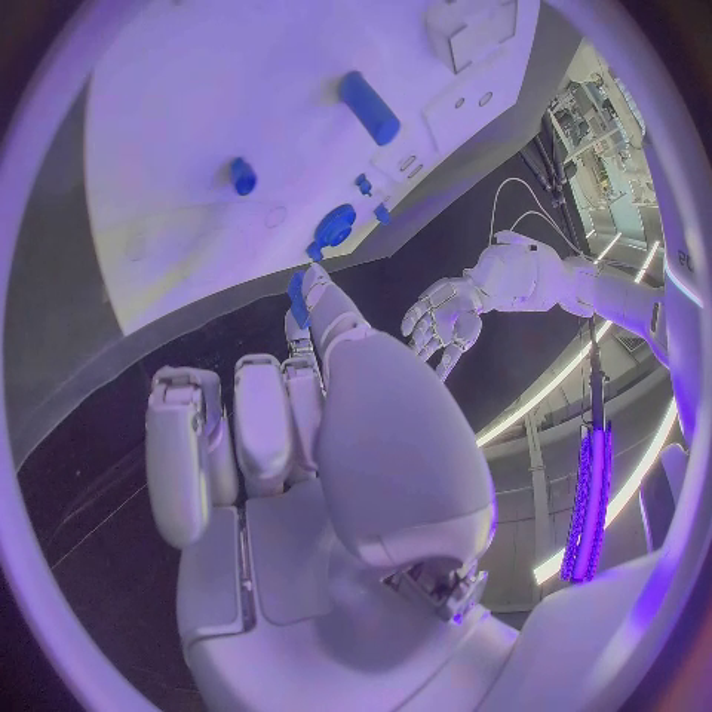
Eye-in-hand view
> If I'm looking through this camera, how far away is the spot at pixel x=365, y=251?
487 millimetres
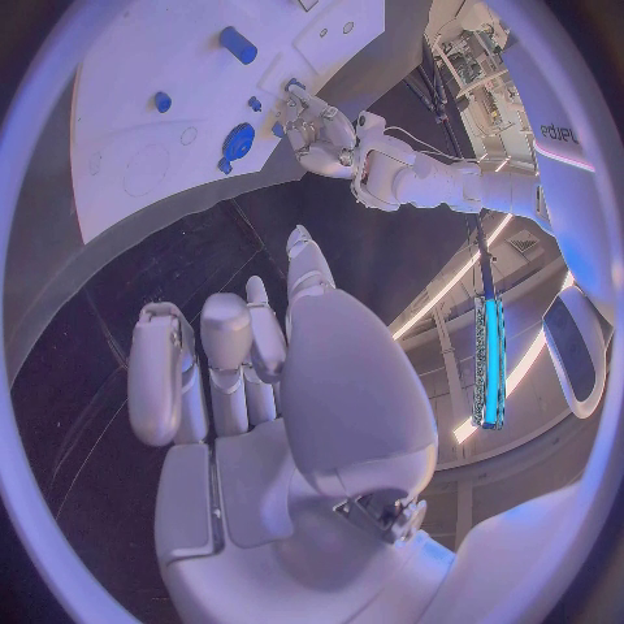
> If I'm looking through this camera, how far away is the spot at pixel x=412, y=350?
2763 millimetres
